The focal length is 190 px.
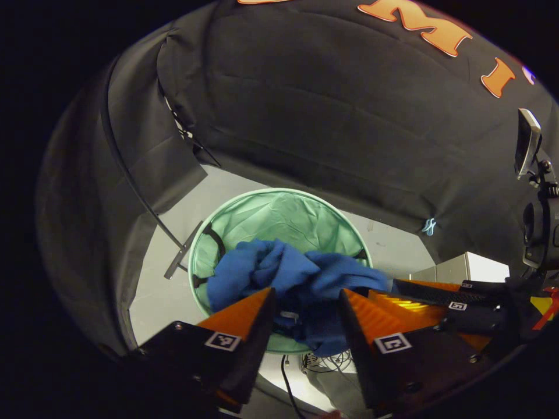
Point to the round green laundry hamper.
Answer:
(289, 215)

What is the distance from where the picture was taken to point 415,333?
5.2cm

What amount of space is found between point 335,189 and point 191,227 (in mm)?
703

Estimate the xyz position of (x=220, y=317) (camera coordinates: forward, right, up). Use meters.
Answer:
(0.096, -0.041, -0.076)

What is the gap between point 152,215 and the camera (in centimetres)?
39.8

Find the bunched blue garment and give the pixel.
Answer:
(289, 273)

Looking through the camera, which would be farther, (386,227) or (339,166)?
(386,227)

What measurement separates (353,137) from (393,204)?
21.28 inches

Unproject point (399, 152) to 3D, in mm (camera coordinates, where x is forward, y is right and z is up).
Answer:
(614, 482, 276)

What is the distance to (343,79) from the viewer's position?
42.2 centimetres

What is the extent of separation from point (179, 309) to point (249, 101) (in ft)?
2.825

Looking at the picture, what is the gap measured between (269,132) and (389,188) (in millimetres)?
643

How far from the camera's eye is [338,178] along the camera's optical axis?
2.727ft

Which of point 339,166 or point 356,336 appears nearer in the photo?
point 356,336

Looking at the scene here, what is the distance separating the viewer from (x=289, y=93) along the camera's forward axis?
52.0cm

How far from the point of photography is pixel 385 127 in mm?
539

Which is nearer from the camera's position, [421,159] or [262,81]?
[262,81]

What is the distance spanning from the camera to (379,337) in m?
0.061

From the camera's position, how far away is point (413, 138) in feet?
1.763
